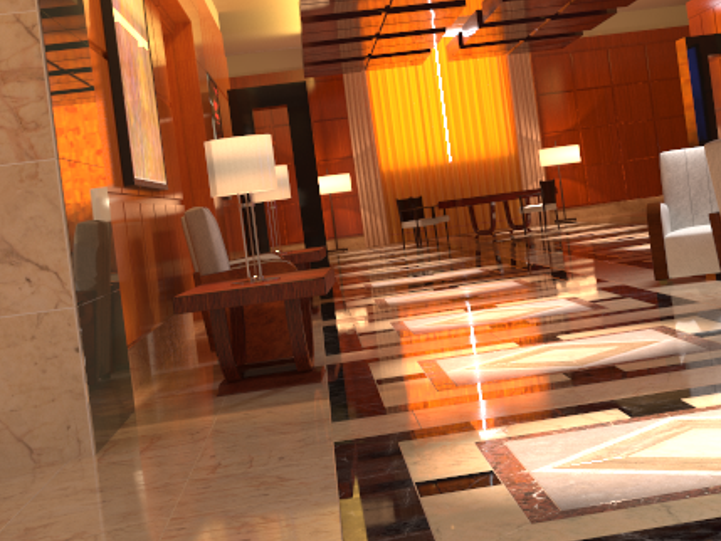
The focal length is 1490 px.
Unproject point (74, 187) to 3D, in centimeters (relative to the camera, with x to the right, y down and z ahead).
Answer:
(-119, -35, 642)

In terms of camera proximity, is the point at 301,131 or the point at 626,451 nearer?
the point at 626,451

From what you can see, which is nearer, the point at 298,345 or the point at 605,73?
the point at 298,345

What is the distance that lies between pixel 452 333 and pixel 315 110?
2153 cm

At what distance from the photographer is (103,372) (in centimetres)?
660

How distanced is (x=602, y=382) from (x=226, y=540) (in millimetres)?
2412

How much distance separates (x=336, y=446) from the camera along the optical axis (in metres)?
5.49

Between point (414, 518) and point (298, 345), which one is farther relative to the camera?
point (298, 345)

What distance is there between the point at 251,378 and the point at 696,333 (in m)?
2.28

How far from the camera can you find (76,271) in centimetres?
620

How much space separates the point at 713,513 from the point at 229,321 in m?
5.29

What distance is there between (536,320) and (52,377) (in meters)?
3.93

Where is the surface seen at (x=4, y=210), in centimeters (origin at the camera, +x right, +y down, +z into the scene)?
(-140, -24, 611)

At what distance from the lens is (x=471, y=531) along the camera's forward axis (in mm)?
3802

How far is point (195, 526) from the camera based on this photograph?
4.40 m

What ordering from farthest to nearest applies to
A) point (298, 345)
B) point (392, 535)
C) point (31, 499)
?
1. point (298, 345)
2. point (31, 499)
3. point (392, 535)

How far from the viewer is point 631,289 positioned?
1064 cm

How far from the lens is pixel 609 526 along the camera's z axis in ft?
11.9

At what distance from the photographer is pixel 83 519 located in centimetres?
478

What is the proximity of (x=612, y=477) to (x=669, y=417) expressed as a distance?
36.2 inches

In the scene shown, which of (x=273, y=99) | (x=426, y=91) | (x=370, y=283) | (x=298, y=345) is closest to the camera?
(x=298, y=345)

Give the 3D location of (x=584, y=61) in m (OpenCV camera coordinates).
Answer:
(4.63, -4.34, 30.47)

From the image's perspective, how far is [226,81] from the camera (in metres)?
22.7
